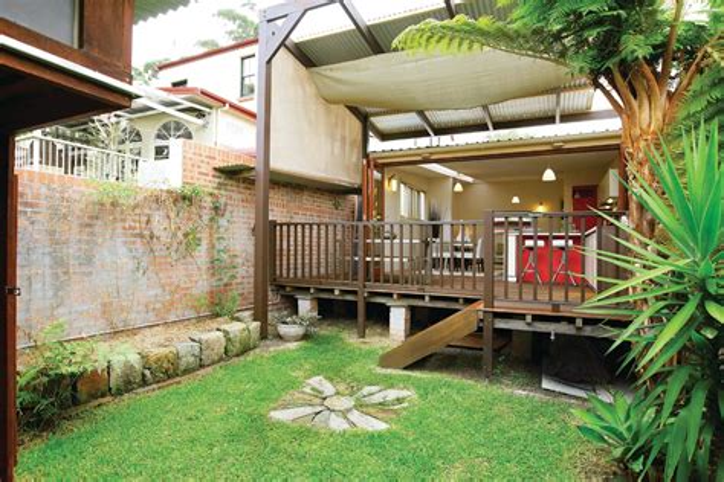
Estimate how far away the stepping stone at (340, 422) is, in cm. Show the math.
Endpoints: (327, 426), (350, 426)
Actual span ≈ 20.6 cm
Apparent span = 350 - 327 = 23 px
Focal length ≈ 410 px
Depth = focal length * actual span / apparent span = 410 * 20.6 / 23 = 367.2 cm
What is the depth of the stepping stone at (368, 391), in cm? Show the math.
Endpoints: (353, 396), (381, 386)
Actual span ≈ 33.3 cm
Apparent span = sqrt((381 - 353)^2 + (396 - 386)^2) = 30 px
Depth = focal length * actual span / apparent span = 410 * 33.3 / 30 = 455.1 cm
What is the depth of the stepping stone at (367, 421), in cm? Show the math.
Endpoints: (347, 411), (386, 429)
Actual span ≈ 38.6 cm
Apparent span = sqrt((386 - 347)^2 + (429 - 411)^2) = 43 px
Depth = focal length * actual span / apparent span = 410 * 38.6 / 43 = 368.0 cm
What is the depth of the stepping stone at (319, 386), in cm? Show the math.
Endpoints: (304, 381), (336, 392)
Actual span ≈ 37.9 cm
Apparent span = sqrt((336 - 304)^2 + (392 - 381)^2) = 34 px
Depth = focal length * actual span / apparent span = 410 * 37.9 / 34 = 457.0 cm
